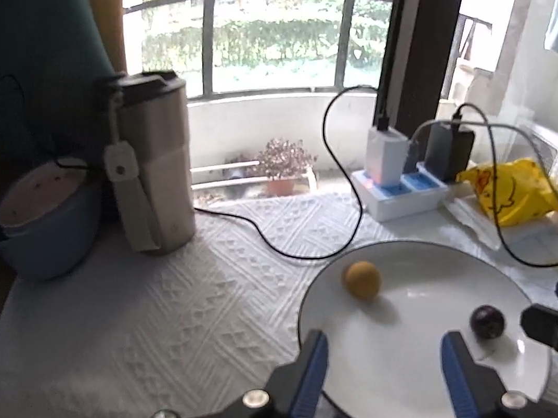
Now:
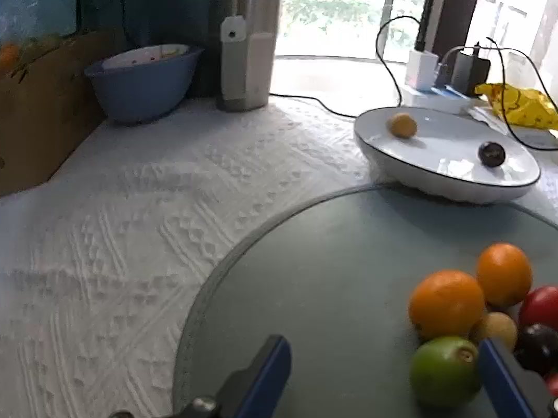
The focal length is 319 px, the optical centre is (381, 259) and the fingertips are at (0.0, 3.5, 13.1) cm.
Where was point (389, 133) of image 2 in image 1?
[347, 294]
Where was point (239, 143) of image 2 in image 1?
[162, 336]
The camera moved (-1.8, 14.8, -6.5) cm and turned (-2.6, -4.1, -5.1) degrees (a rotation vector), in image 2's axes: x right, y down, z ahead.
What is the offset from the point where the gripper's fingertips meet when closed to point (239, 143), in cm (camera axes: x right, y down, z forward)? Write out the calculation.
Match in image 1: (162, 336)
Lens distortion: too large to triangulate
Depth ≈ 27.4 cm
Right of the camera ≈ -13.8 cm
Down from the camera ≈ -11.4 cm
Offset = (right, down, depth) − fingertips = (-13.8, -11.4, 27.4) − (0.0, 3.5, 13.1) = (-13.8, -14.9, 14.3) cm
Between the fingers? no
